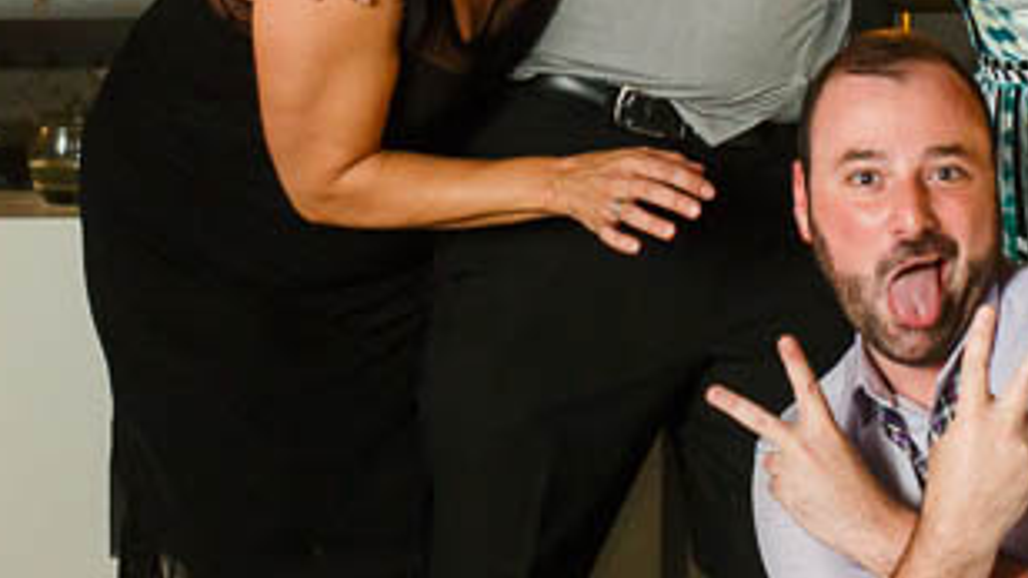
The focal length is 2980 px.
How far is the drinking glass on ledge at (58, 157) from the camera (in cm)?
328.9
